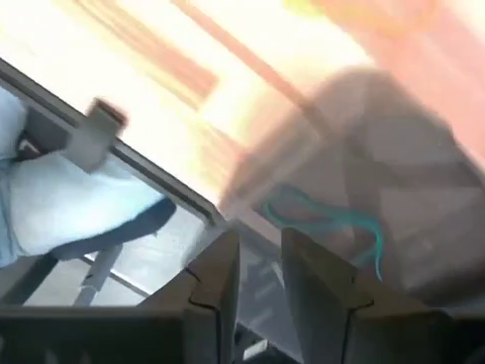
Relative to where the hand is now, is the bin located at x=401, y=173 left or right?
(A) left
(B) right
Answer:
(B)
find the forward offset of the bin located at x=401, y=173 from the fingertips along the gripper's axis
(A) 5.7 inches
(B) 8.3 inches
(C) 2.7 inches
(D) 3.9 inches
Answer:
(D)
